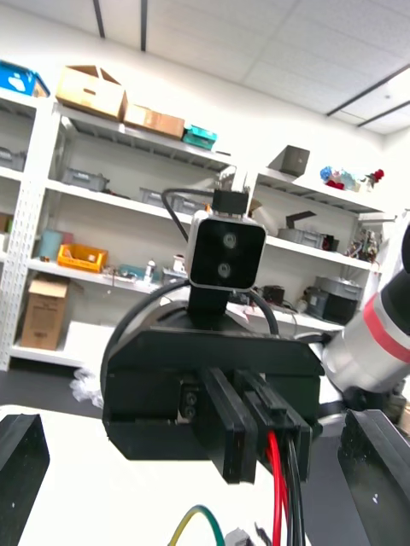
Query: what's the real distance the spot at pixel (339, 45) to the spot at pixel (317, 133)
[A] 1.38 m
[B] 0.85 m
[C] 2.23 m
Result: B
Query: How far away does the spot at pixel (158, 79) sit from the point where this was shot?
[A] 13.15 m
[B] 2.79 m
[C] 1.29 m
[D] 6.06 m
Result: B
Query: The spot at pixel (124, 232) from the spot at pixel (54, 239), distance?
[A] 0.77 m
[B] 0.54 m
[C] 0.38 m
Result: B
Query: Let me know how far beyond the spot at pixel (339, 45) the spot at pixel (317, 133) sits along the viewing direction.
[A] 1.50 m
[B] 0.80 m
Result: B
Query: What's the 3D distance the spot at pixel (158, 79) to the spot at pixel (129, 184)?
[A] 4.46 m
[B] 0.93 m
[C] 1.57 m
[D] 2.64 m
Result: B
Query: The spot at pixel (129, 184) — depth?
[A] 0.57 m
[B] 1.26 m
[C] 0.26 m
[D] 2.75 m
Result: D
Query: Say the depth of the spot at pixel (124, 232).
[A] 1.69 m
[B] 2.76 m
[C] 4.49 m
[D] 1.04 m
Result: B
